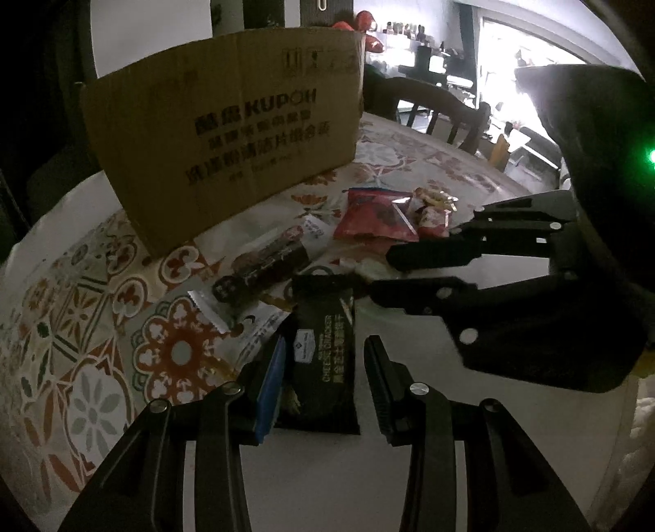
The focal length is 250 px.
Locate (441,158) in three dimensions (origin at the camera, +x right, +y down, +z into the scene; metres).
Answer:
(0.156, -0.161, 0.284)

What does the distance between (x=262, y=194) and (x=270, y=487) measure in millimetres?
214

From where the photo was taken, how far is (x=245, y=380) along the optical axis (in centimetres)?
8.4

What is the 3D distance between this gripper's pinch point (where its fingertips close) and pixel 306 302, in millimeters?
25

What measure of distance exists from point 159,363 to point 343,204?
0.188 meters

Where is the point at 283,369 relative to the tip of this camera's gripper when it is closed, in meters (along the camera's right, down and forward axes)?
(-0.017, 0.004, -0.028)

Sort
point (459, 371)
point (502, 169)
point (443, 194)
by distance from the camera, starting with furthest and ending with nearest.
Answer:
1. point (502, 169)
2. point (443, 194)
3. point (459, 371)

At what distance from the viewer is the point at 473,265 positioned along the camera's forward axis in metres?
0.170

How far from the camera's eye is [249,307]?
0.143m

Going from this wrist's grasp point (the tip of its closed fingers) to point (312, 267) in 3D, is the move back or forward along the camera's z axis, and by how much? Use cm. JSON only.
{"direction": "forward", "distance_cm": 3.7}

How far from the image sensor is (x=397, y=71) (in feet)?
7.882

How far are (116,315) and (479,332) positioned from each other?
0.225 meters

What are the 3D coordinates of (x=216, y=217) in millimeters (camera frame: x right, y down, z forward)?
(-89, -50, 190)

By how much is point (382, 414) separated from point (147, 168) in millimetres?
184

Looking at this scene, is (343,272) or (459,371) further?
(343,272)

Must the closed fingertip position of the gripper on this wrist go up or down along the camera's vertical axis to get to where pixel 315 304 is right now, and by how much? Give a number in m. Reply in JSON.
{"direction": "up", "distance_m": 0.021}

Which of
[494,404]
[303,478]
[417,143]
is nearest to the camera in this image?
[494,404]

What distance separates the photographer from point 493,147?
1274mm

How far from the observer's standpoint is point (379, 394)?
81 millimetres

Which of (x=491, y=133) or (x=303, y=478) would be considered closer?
(x=303, y=478)

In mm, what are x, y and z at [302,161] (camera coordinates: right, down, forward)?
(-20, -107, 213)

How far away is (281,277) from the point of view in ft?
0.513

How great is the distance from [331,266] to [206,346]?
0.095 meters

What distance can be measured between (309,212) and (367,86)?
552 millimetres

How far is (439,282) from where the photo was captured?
106 mm

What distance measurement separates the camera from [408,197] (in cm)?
19.4
